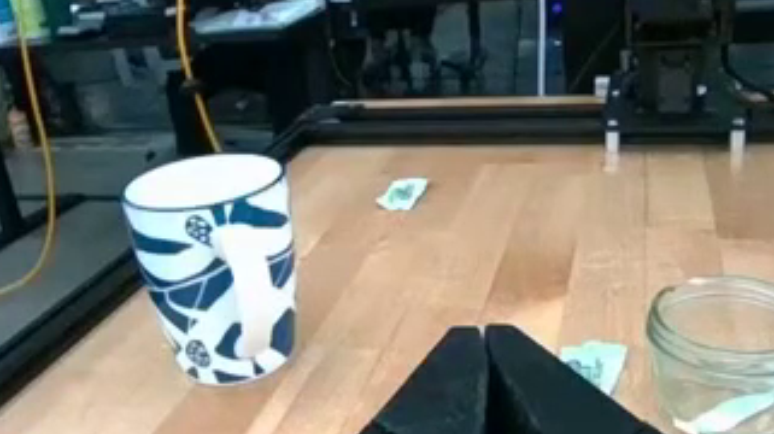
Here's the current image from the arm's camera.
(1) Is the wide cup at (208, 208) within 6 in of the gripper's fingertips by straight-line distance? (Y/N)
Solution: N.
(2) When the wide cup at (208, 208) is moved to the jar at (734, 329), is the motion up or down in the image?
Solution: down
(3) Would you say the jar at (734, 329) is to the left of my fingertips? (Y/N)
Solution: N.
